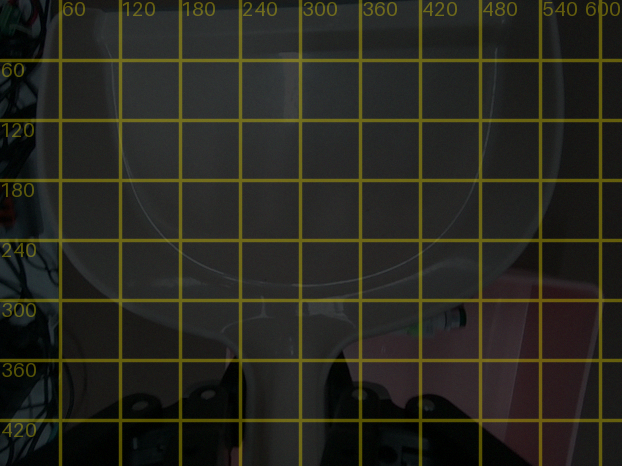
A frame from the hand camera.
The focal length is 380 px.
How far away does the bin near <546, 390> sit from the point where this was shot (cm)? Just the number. 37.2
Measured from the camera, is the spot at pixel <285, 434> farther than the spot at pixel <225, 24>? no
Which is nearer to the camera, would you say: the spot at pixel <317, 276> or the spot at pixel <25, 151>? spot at pixel <317, 276>
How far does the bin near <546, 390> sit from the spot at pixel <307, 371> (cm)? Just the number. 34.9
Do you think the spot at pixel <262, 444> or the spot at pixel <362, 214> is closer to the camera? spot at pixel <262, 444>
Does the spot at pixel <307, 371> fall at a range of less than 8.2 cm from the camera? no
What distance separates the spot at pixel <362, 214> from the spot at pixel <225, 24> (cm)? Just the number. 12.3
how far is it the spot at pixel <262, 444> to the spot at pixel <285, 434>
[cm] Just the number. 0.9
